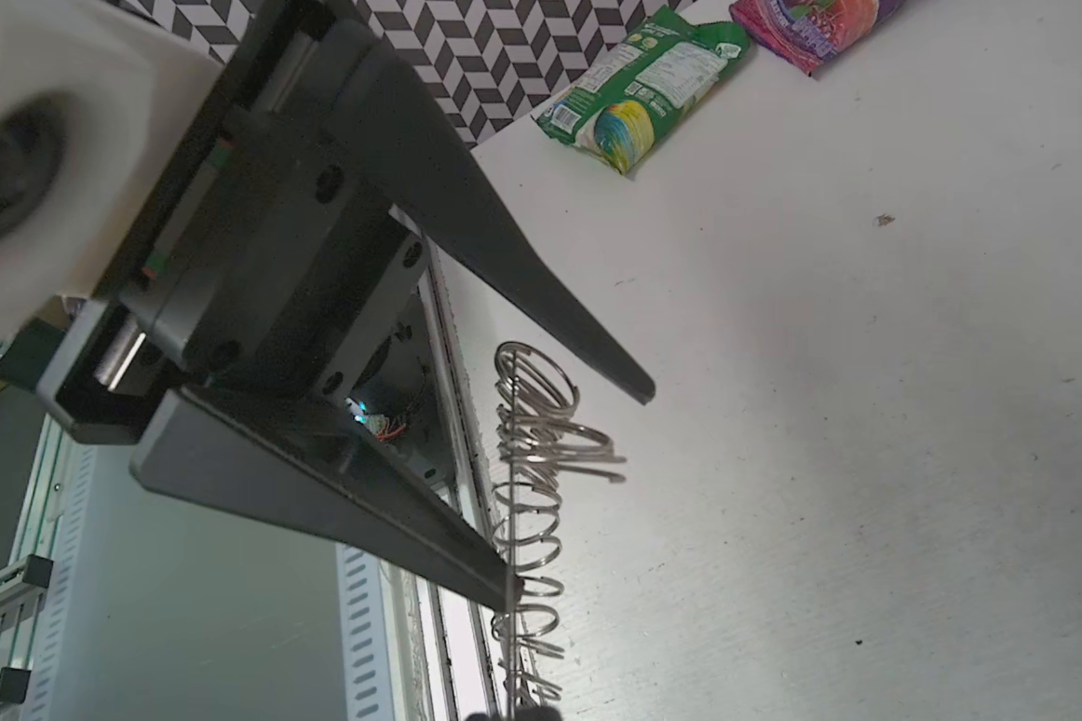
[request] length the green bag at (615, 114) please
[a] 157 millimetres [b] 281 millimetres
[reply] [a]
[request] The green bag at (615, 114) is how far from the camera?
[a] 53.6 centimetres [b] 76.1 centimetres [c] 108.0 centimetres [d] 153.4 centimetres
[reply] [a]
